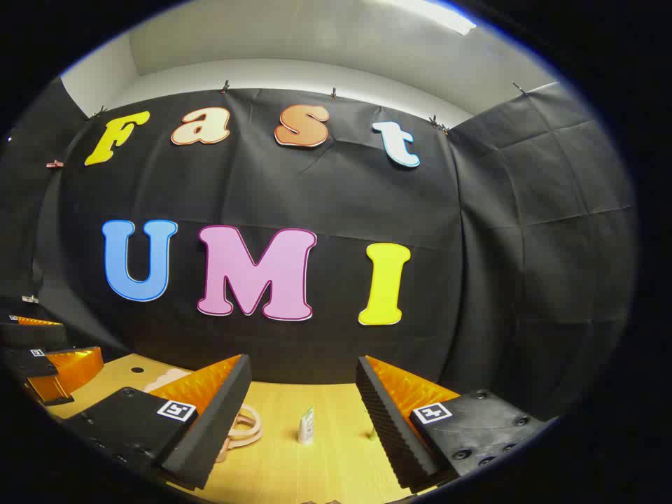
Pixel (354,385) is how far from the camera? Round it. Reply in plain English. From where the picture was taken, pixel (354,385) is about 0.69 m away.
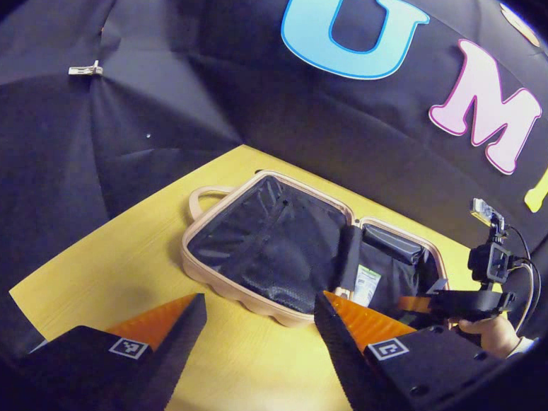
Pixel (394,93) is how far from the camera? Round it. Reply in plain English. From where the picture was taken, pixel (394,93) is about 0.40 m away.
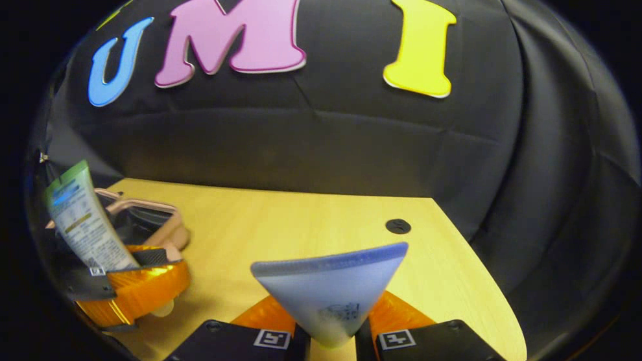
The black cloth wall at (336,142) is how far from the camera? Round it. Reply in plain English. From where the picture was taken, the black cloth wall at (336,142) is about 0.43 m away.
